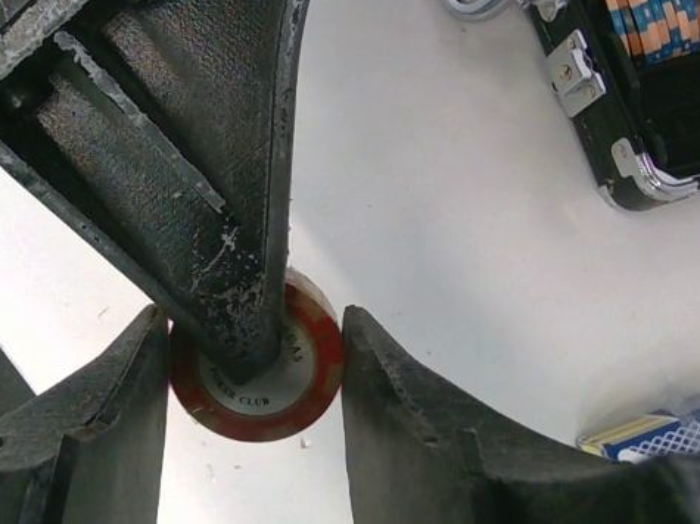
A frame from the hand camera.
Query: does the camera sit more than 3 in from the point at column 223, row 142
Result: Yes.
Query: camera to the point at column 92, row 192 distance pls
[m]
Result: 0.116 m.
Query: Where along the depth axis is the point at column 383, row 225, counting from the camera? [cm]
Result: 27.2 cm.
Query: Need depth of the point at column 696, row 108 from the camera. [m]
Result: 0.285 m.
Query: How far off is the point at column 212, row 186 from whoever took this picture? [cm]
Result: 12.0 cm.
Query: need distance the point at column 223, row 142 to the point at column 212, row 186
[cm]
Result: 0.9 cm.
